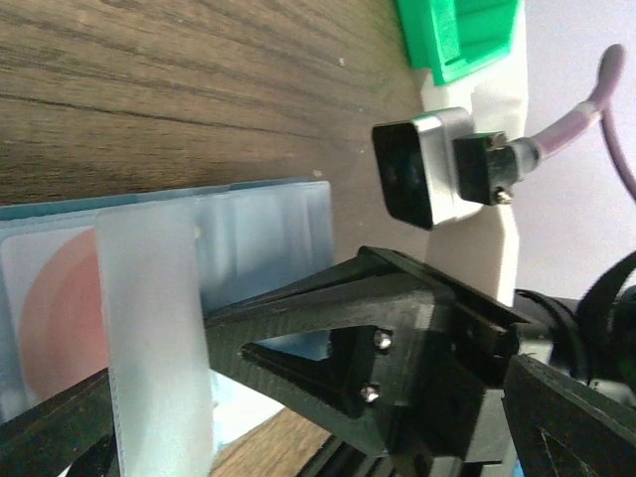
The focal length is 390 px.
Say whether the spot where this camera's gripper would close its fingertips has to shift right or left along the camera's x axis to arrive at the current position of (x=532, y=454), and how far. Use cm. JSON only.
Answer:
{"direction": "right", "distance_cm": 4.5}

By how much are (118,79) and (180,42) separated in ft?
0.103

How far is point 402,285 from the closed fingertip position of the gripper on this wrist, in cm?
5.5

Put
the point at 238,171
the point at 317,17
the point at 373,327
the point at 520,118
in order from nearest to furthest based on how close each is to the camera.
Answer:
the point at 373,327
the point at 238,171
the point at 317,17
the point at 520,118

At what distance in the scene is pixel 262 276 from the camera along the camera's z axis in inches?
6.47

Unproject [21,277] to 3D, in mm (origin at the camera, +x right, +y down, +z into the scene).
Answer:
(-75, 9, 96)

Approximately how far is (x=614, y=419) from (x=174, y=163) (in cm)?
13.8

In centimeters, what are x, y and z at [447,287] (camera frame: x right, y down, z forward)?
(4.5, 1.6, 13.8)

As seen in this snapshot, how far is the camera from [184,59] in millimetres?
141

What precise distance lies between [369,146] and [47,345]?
0.226 meters

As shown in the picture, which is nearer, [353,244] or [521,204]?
[353,244]

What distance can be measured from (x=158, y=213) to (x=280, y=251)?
65 mm

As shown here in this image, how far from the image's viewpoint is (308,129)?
0.211m

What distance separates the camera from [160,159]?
0.437 ft

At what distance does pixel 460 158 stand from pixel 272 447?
6.16 inches

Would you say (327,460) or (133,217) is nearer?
(133,217)

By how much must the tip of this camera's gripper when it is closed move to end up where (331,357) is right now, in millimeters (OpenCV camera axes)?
(3, 14, 71)

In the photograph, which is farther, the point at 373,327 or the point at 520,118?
the point at 520,118

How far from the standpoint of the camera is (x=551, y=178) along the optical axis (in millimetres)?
614

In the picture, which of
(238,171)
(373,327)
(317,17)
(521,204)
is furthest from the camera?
(521,204)

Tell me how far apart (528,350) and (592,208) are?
602 mm

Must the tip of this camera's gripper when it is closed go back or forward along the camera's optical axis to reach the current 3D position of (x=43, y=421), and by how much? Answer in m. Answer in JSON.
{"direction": "back", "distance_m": 0.031}

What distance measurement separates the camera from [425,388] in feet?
0.456

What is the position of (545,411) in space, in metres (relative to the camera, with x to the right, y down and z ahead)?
(0.045, 0.034, 0.078)

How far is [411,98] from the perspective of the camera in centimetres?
35.2

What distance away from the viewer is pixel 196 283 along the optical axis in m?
0.134

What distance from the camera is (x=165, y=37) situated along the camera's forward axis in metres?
0.134
